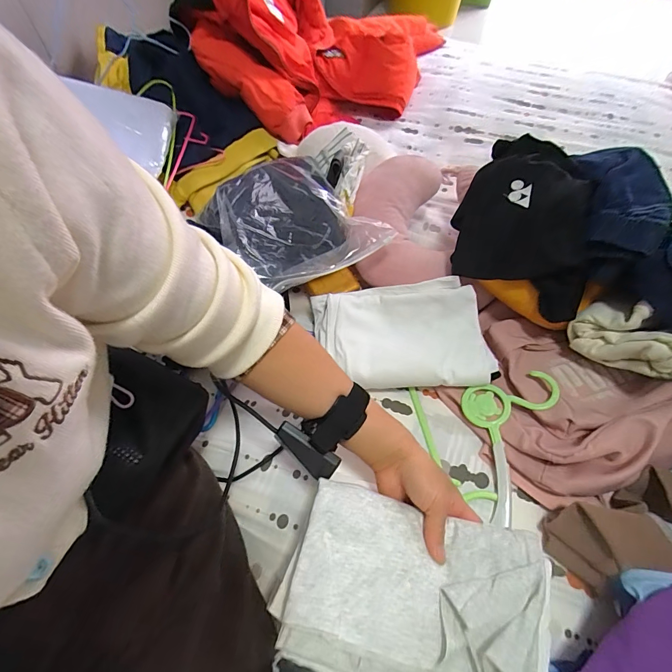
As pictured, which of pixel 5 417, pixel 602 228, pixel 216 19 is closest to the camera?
pixel 5 417

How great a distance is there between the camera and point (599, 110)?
0.961m

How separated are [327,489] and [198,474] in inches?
5.66

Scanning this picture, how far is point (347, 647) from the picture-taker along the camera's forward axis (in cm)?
27.8

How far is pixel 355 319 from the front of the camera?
50.7cm

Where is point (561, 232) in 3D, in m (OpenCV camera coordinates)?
(0.288, -0.132, 0.466)

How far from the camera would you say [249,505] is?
1.369 ft

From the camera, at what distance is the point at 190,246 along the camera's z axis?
0.780 feet

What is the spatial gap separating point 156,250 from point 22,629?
0.263 metres

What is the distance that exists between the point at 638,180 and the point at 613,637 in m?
0.523

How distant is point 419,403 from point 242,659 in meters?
0.322

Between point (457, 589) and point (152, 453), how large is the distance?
0.270 meters

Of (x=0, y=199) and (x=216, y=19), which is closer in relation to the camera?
(x=0, y=199)

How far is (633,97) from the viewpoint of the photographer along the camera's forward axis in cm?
100.1

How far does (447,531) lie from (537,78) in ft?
3.951

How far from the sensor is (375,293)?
1.746 feet

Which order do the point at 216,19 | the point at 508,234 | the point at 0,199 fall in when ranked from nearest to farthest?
the point at 0,199, the point at 508,234, the point at 216,19

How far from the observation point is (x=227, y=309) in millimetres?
271

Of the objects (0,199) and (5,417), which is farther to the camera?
(5,417)

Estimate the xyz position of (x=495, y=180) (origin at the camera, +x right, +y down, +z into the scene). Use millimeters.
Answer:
(220, -215, 504)

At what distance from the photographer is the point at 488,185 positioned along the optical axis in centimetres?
50.7

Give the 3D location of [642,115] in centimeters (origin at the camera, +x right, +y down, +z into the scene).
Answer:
(78.9, -56.8, 94.0)

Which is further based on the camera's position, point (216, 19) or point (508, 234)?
point (216, 19)
